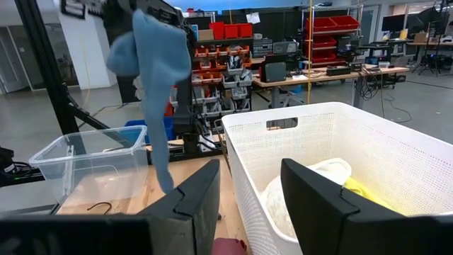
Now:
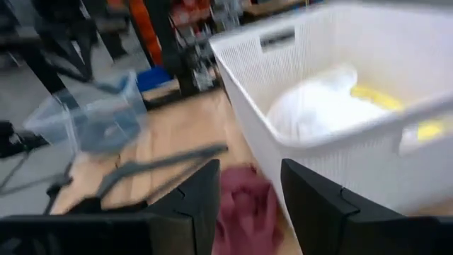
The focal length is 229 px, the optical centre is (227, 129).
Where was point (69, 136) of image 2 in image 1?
[65, 177]
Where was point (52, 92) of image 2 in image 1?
[64, 133]
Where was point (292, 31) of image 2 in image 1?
[296, 120]
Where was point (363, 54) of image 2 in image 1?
[357, 153]
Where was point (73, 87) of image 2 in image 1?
[86, 132]
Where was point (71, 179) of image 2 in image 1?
hidden
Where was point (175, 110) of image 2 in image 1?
[174, 168]
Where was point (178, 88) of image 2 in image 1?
[181, 146]
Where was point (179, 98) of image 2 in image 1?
[181, 157]
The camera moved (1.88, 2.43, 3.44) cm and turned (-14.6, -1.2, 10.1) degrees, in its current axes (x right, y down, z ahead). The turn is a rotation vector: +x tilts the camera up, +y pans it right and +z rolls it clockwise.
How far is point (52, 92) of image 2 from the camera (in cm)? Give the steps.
Match in image 1: (64, 133)
Lens distortion: small
Corrected for the turn = (64, 133) rotated by (14.6, 1.2, -10.1) degrees = (67, 103)
Parallax in x = 67 − 52 = 15 px
Pixels from centre = 67 − 227 = -160 px
Depth = (focal length × move right − pixels from centre × move ahead) ÷ parallax = (229 × 1.88 − (-160) × 3.44) ÷ 15 = (430.52 − (-550.4)) ÷ 15 = 980.92 ÷ 15 = 65.4 cm
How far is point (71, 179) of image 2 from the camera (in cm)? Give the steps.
Match in image 1: hidden, so can't triangulate
Depth ≈ 56.5 cm
